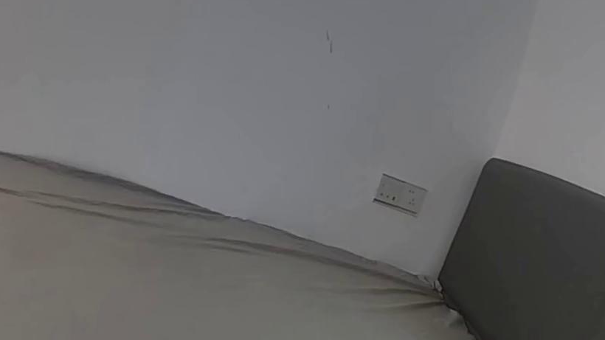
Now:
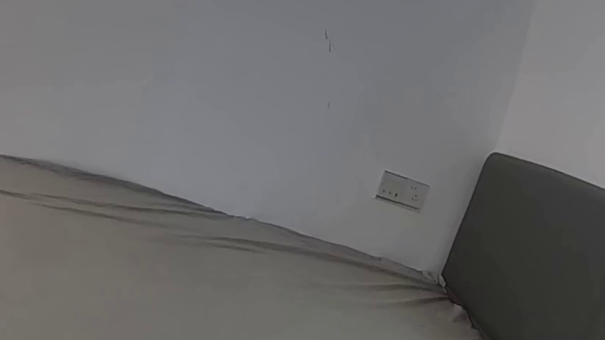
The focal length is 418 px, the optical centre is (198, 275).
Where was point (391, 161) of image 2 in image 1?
[389, 165]
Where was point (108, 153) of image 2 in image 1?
[104, 151]
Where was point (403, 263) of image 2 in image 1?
[399, 267]
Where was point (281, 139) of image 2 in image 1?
[279, 141]
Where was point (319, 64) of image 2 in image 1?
[319, 66]
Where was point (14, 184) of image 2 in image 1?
[8, 180]
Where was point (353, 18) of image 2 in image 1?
[354, 21]
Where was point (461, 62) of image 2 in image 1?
[461, 67]
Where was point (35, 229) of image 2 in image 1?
[30, 227]
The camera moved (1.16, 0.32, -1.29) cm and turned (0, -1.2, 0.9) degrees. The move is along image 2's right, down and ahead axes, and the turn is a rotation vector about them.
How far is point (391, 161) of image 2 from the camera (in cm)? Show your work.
In image 1: (389, 165)
Lens distortion: too large to triangulate
Depth ≈ 128.7 cm
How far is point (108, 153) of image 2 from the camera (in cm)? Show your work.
In image 1: (104, 151)
Lens distortion: small
With the camera's turn undone = (104, 151) rotated by (0, 1.2, -0.9) degrees = (111, 153)
Parallax in x = 111 - 108 = 3 px, too small to triangulate
Depth ≈ 140.9 cm
